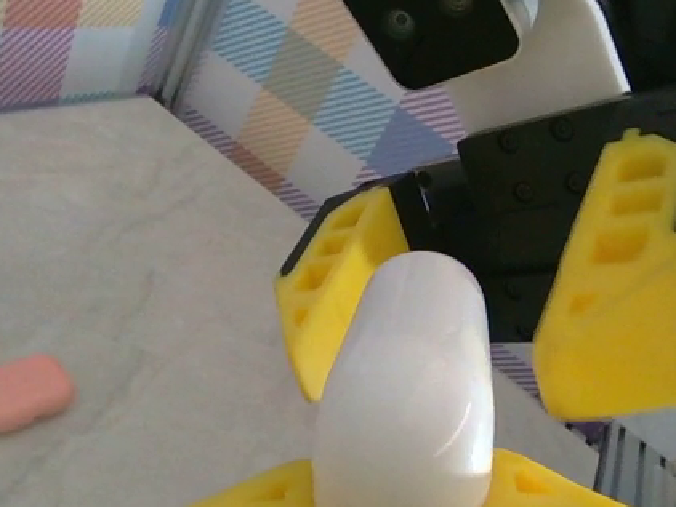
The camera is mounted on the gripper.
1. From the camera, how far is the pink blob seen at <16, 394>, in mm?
About 412 mm from the camera.
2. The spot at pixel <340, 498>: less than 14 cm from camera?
yes
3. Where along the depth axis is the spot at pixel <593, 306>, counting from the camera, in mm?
That's 104 mm.
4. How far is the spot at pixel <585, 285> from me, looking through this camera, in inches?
Somewhere near 4.3 in.
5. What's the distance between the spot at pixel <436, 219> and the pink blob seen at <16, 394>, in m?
Around 0.330 m.
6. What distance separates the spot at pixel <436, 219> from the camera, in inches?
The camera is 7.9 in from the spot at pixel <436, 219>.
